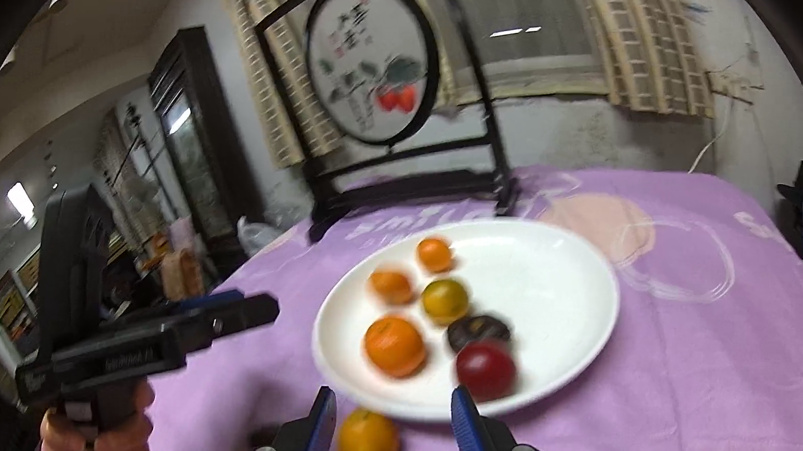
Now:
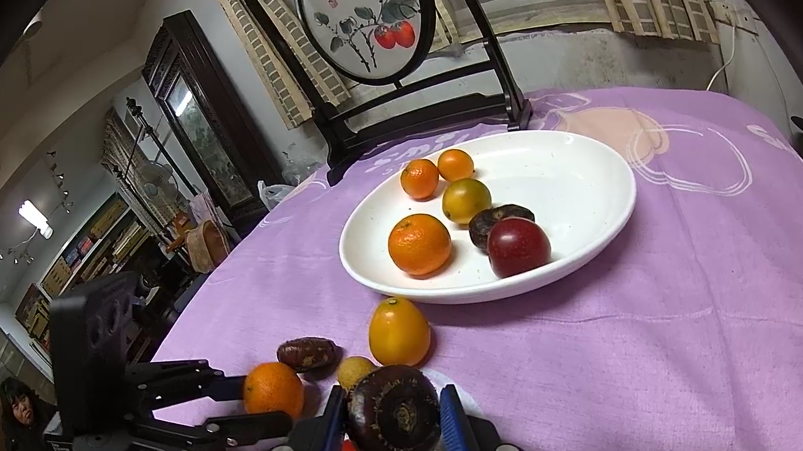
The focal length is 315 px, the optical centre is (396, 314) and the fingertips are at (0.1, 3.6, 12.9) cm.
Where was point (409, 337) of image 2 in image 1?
out of view
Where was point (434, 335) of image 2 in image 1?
[401, 445]
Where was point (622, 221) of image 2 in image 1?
[599, 347]
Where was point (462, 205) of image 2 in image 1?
[440, 308]
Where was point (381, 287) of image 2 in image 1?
[353, 391]
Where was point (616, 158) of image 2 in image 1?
[602, 268]
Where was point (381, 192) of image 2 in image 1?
[358, 274]
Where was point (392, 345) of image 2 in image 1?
out of view
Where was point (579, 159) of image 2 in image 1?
[564, 263]
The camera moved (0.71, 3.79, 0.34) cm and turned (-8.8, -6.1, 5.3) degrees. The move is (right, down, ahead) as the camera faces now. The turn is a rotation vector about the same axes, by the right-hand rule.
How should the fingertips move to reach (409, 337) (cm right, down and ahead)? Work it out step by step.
Same point in image 1: out of view, so can't triangulate
Depth by eye: about 17.1 cm
Right of the camera = (x - centre x) * depth / focal length = (409 - 396) * 17.1 / 315 = 0.7 cm
Down from the camera = (y - centre y) * depth / focal length = (337 - 314) * 17.1 / 315 = 1.2 cm
From the fingertips = (right, down, depth) - fingertips = (0.7, 1.2, 17.1) - (0.1, 3.6, 12.9) = (0.6, -2.4, 4.2) cm
Would closing now pinch that exact spot? no
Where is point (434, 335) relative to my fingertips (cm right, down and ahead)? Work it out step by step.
Same point in image 1: (401, 445)
Lens distortion: too large to triangulate
Depth by eye: about 19.8 cm
Right of the camera = (x - centre x) * depth / focal length = (434 - 396) * 19.8 / 315 = 2.4 cm
Down from the camera = (y - centre y) * depth / focal length = (335 - 314) * 19.8 / 315 = 1.3 cm
From the fingertips = (right, down, depth) - fingertips = (2.4, 1.3, 19.8) - (0.1, 3.6, 12.9) = (2.3, -2.3, 6.9) cm
Would closing now pinch that exact spot? no
